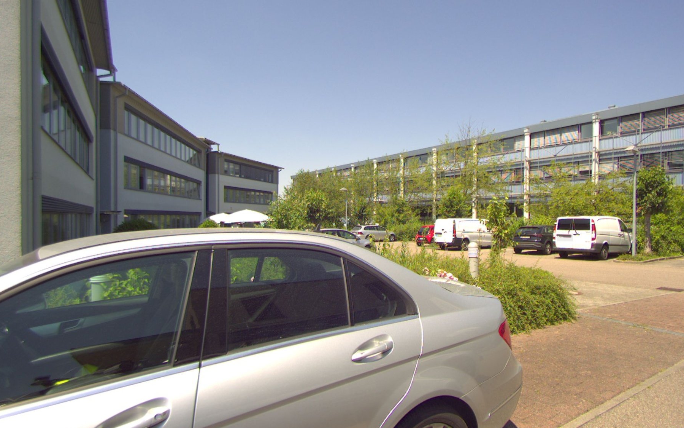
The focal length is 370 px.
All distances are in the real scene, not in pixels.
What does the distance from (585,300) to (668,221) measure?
17.1 m

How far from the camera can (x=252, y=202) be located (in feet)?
173

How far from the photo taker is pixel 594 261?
14560 mm

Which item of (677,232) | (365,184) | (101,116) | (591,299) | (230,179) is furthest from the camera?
(230,179)

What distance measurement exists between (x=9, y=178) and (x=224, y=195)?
42.5m

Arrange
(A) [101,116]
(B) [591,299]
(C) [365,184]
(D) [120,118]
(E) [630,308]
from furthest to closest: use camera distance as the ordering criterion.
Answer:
(C) [365,184] → (D) [120,118] → (A) [101,116] → (B) [591,299] → (E) [630,308]

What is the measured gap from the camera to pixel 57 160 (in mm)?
9332

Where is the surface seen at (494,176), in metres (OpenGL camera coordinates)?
(15.94, 3.76, -39.10)

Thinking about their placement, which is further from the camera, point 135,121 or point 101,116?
point 135,121

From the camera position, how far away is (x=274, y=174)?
193ft

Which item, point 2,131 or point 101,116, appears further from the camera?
point 101,116

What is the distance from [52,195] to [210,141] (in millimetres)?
37828

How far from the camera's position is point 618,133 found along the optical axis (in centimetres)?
2968

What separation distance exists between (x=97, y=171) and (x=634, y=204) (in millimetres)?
27608

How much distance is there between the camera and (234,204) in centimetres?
4868

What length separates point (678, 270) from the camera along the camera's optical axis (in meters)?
11.9

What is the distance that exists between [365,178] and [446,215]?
23.5 meters

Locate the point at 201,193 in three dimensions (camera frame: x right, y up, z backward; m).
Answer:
(-15.39, 2.15, -41.37)

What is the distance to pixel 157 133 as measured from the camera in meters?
29.3

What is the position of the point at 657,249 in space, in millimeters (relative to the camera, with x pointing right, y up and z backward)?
(15049, -1651, -17626)

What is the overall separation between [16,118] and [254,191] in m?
48.3

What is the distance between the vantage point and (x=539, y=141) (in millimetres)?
35175

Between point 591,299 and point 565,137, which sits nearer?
point 591,299
